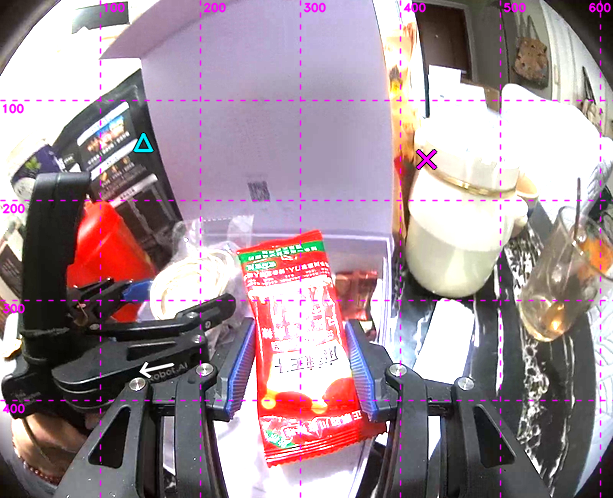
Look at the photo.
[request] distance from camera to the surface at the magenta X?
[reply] The surface at the magenta X sits 5.5 inches from the camera.
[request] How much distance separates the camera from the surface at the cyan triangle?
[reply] Looking through the camera, the surface at the cyan triangle is about 7.8 inches away.
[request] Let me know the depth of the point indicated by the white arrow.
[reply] Seen from the camera, the point indicated by the white arrow lies at a depth of 3.0 inches.
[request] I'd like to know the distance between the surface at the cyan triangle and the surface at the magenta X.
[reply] Taking depth into account, the surface at the cyan triangle and the surface at the magenta X are 11.1 inches apart.
